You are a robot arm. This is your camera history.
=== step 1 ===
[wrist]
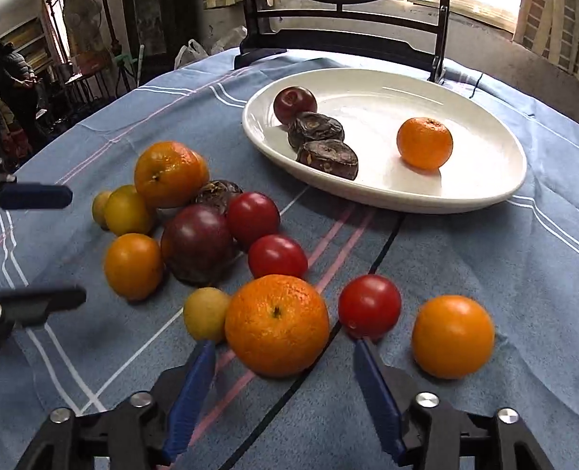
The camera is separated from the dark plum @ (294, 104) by 234 millimeters.
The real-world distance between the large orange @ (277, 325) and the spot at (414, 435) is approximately 63 millimeters.
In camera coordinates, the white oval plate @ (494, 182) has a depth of 187 millimeters.
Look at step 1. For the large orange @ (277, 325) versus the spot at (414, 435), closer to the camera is the spot at (414, 435).
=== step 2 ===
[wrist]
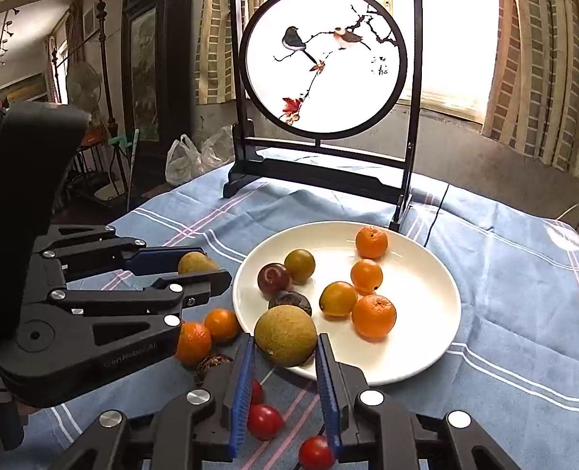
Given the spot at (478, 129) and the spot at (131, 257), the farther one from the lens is the spot at (478, 129).
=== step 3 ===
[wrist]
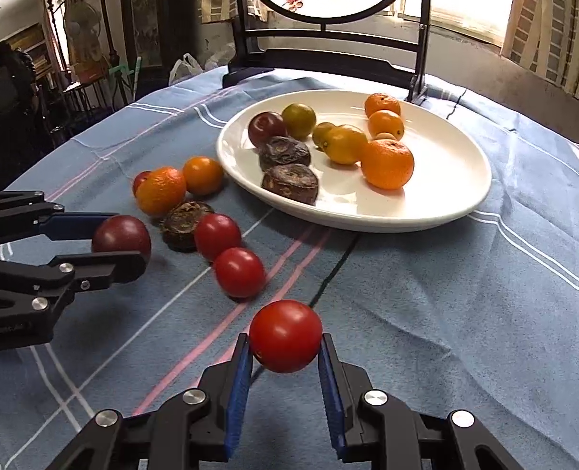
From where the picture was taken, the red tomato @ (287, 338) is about 102 millimeters away.
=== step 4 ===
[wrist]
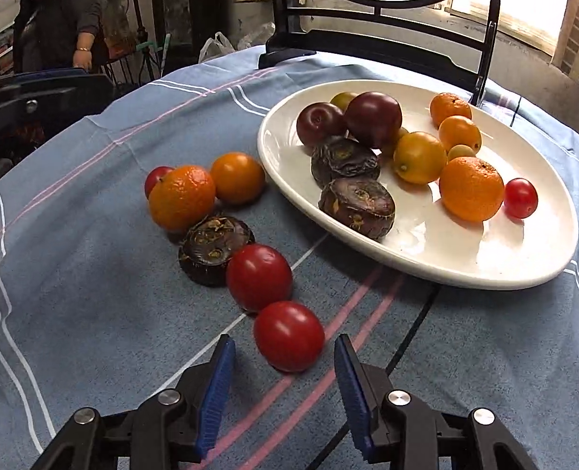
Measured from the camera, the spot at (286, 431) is 100 millimeters away.
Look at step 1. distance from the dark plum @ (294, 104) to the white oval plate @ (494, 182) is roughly 175 millimeters
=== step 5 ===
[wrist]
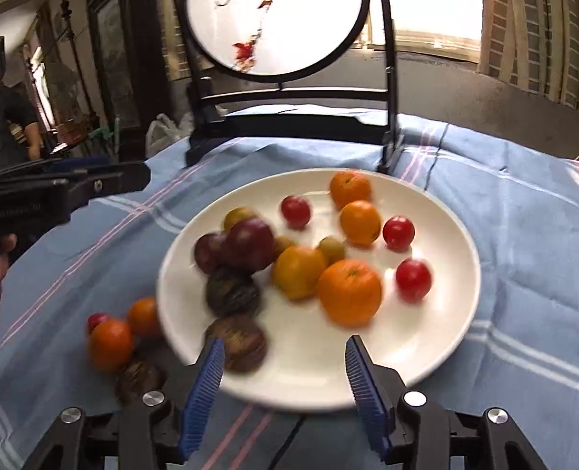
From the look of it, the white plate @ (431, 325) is 174 millimeters from the camera.
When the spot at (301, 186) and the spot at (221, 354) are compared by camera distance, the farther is the spot at (301, 186).
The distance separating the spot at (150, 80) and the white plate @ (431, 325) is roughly 1681 millimeters.
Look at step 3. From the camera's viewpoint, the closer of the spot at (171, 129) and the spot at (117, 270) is the spot at (117, 270).
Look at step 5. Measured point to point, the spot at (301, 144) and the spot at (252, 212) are 267 millimeters apart.
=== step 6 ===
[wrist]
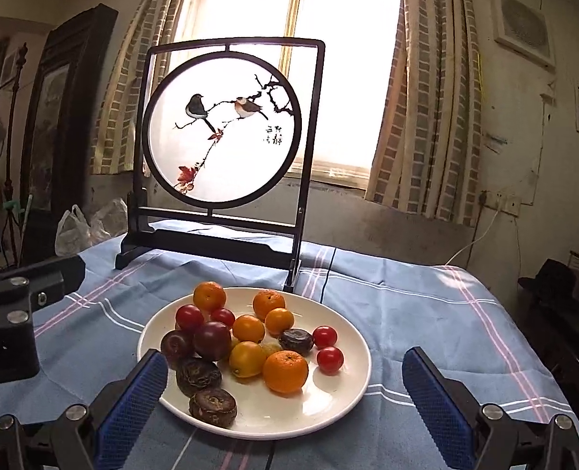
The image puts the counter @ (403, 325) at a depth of 424 millimeters.
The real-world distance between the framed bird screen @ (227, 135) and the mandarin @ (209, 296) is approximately 293 millimeters.
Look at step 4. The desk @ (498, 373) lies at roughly 102 millimeters from the camera.
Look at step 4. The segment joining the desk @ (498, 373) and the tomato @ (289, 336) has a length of 105 millimeters.
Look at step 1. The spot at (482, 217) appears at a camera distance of 180 millimeters.
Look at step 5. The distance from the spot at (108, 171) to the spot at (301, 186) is 211 millimeters.
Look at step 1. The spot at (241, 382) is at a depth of 118 millimeters.
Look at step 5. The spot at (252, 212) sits 260 millimeters from the camera.
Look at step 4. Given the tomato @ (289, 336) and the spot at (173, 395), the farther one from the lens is the tomato @ (289, 336).
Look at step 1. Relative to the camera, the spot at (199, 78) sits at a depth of 432 millimeters.
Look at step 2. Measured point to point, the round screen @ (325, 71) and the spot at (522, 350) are 504 millimeters apart.
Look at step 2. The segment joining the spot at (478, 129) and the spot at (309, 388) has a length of 1075 millimeters.
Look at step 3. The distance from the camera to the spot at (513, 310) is 151 millimeters.
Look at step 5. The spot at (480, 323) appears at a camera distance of 175 millimeters.
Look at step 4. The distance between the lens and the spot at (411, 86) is 269 millimeters.
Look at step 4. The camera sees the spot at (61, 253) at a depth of 169 millimeters.
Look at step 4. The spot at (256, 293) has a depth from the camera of 125 millimeters.
